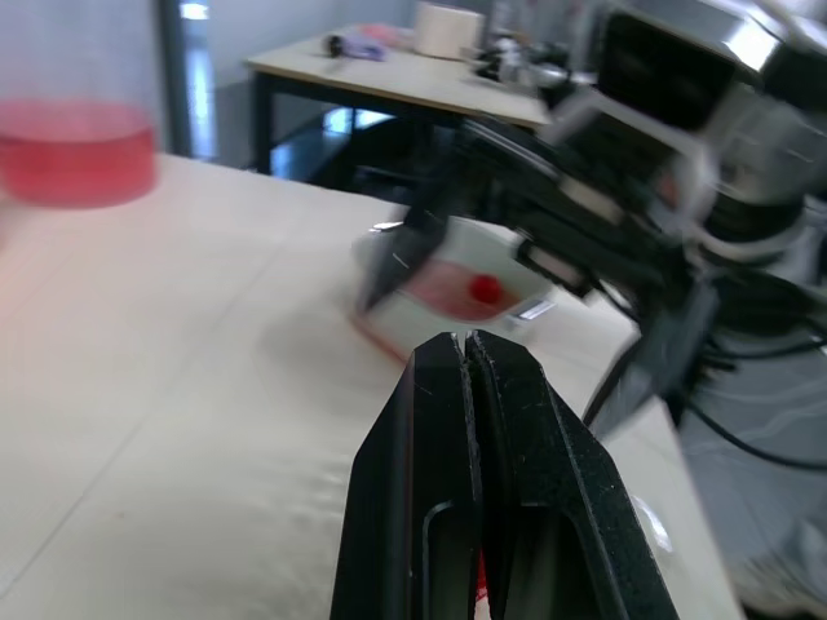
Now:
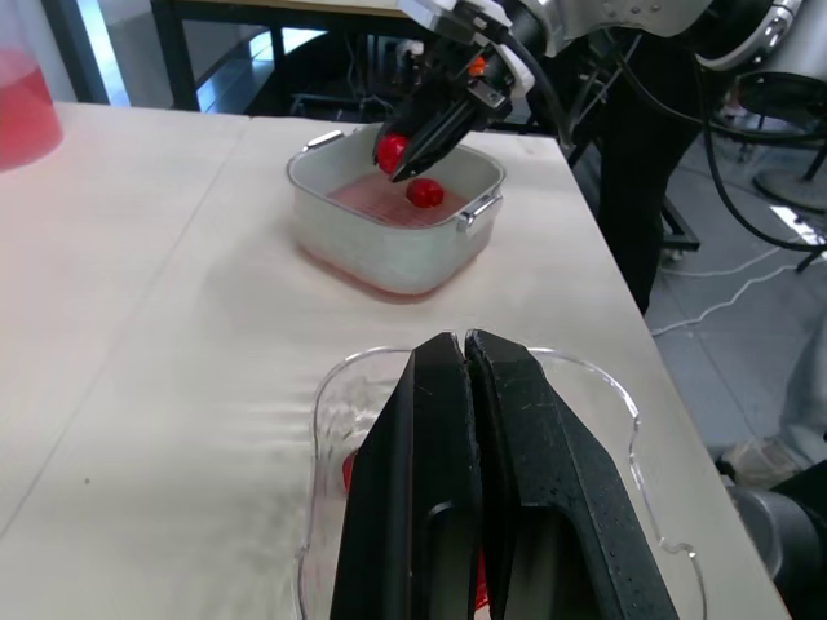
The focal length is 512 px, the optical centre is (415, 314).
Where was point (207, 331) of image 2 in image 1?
[256, 386]
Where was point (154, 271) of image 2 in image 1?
[216, 321]
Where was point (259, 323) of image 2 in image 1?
[305, 387]
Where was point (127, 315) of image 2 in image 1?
[186, 359]
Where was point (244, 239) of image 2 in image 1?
[303, 303]
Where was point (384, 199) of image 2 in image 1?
[441, 287]
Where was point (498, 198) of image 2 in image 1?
[553, 306]
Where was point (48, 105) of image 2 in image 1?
[150, 154]
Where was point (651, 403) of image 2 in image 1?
[680, 533]
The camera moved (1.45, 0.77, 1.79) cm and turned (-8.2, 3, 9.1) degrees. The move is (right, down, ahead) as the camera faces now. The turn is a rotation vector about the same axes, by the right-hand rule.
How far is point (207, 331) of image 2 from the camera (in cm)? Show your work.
Same point in image 1: (256, 386)
Lens distortion: small
Corrected for the turn = (256, 386) rotated by (8.2, -3, -9.1) degrees = (236, 340)
Parallax in x = 236 - 207 = 29 px
Pixels from centre = 236 - 415 = -179 px
Depth = (focal length × move right - pixels from centre × move ahead) / parallax = (512 × 1.45 - (-179) × 1.79) / 29 = (742.4 - (-320.41)) / 29 = 1062.81 / 29 = 36.6 cm
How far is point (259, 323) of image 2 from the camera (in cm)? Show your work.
Same point in image 1: (305, 387)
Lens distortion: small
Corrected for the turn = (305, 387) rotated by (8.2, -3, -9.1) degrees = (285, 333)
Parallax in x = 285 - 259 = 26 px
Pixels from centre = 285 - 415 = -130 px
Depth = (focal length × move right - pixels from centre × move ahead) / parallax = (512 × 1.45 - (-130) × 1.79) / 26 = (742.4 - (-232.7)) / 26 = 975.1 / 26 = 37.5 cm
